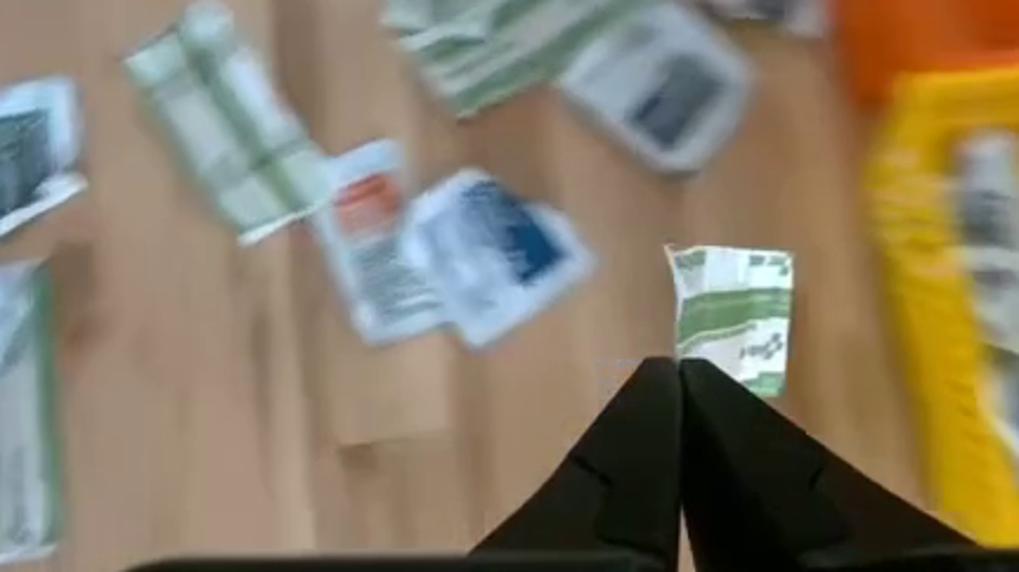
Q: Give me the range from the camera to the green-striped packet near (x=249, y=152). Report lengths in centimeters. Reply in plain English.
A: The distance from the camera to the green-striped packet near (x=249, y=152) is 24.1 centimeters.
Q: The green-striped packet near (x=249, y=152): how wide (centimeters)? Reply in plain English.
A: Measured across, the green-striped packet near (x=249, y=152) comes to 3.5 centimeters.
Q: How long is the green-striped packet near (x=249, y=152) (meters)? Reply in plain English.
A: The longest measurement of the green-striped packet near (x=249, y=152) is around 0.075 meters.
